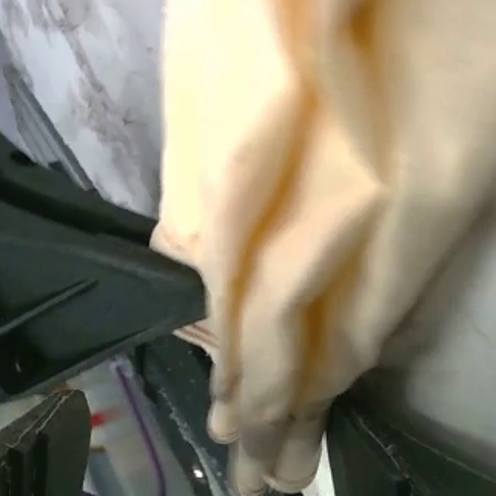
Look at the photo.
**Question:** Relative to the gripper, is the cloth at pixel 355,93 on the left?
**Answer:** No

